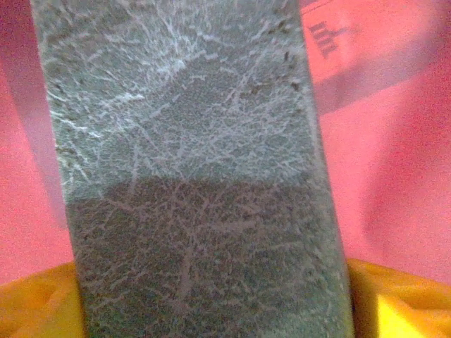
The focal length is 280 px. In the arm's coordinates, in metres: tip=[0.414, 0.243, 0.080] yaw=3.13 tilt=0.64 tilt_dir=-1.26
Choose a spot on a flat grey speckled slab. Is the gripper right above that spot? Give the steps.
Flat grey speckled slab: pixel (189, 162)
Where the gripper would land: (229, 270)
Error right in the image ≈ -0.002 m
Error up in the image ≈ 0.032 m
Image right, in the arm's axes = (cos(yaw), sin(yaw)) = (cos(3.13), sin(3.13)) = (-1.000, 0.012)
Image up, in the arm's axes = (-sin(yaw), cos(yaw)) = (-0.012, -1.000)
Move = error right · image right + error up · image up = -0.002 · (-1.000, 0.012) + 0.032 · (-0.012, -1.000) = (0.002, -0.032) m
Target = tip + move = (0.414, 0.243) + (0.002, -0.032) = (0.416, 0.211) m
Length of the move = √(0.002² + (-0.032)²) = 0.032 m
Lined up (within 0.02 m)? 0.032 ≥ 0.02, so no
